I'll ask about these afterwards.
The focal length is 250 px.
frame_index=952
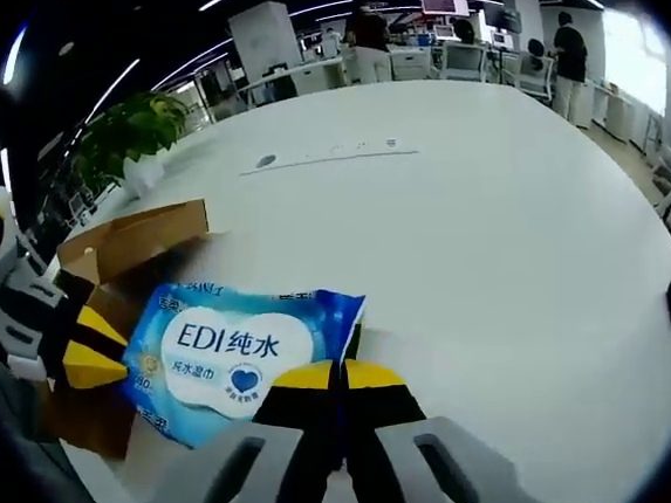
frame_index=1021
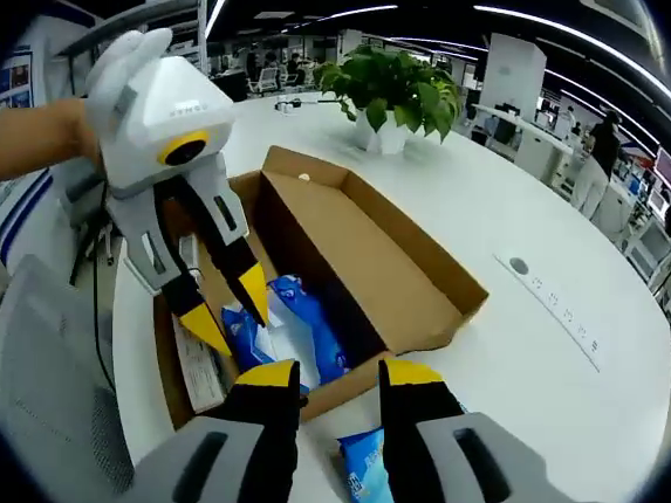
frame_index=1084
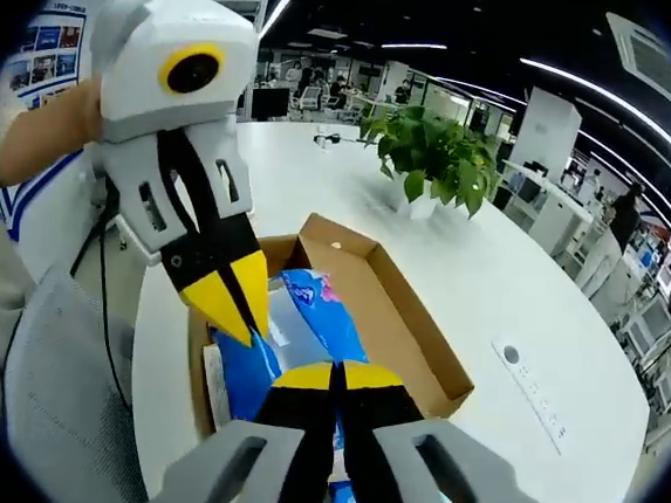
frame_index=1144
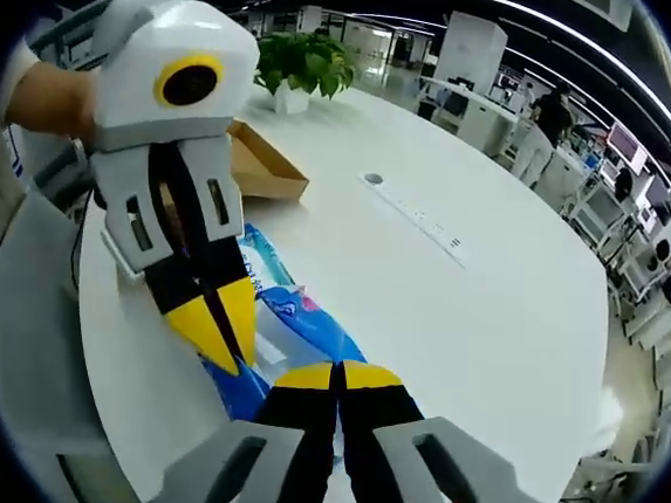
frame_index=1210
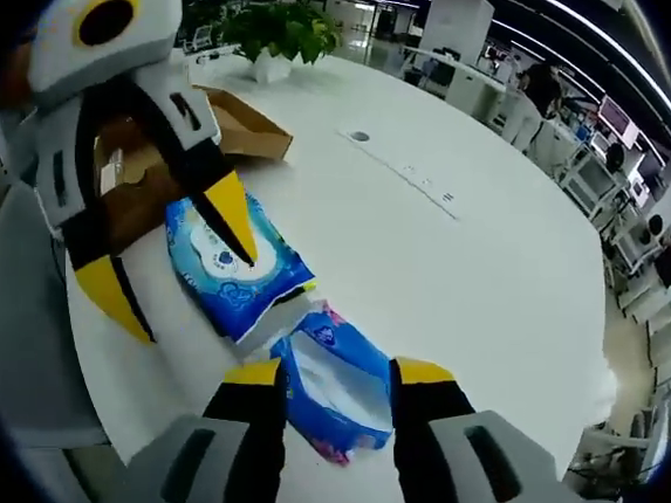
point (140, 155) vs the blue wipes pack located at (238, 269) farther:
point (140, 155)
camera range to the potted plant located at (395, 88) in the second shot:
0.45 meters
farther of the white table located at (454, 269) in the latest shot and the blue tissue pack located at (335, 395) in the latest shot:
the white table
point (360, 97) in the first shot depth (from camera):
0.58 meters
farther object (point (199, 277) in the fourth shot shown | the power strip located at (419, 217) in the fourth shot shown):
the power strip located at (419, 217) in the fourth shot shown
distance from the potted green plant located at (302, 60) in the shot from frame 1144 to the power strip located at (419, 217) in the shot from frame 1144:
0.55 meters
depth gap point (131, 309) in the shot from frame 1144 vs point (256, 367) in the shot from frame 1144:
0.12 meters
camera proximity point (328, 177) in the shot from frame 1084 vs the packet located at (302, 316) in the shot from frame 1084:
the packet located at (302, 316) in the shot from frame 1084
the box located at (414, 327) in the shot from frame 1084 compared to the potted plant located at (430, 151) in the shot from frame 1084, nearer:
the box
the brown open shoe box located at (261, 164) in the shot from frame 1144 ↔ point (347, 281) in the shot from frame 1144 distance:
0.29 meters
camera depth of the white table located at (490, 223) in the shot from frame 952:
0.20 meters
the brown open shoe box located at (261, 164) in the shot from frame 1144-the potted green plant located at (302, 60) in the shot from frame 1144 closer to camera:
the brown open shoe box
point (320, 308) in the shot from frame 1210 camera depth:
0.21 meters
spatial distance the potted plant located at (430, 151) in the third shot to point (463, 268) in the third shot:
0.28 meters
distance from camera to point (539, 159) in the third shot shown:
3.36 meters
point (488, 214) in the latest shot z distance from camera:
0.38 meters
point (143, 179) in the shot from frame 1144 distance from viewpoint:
0.09 meters
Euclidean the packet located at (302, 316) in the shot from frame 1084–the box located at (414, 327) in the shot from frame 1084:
0.25 meters
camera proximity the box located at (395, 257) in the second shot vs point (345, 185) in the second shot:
the box located at (395, 257) in the second shot
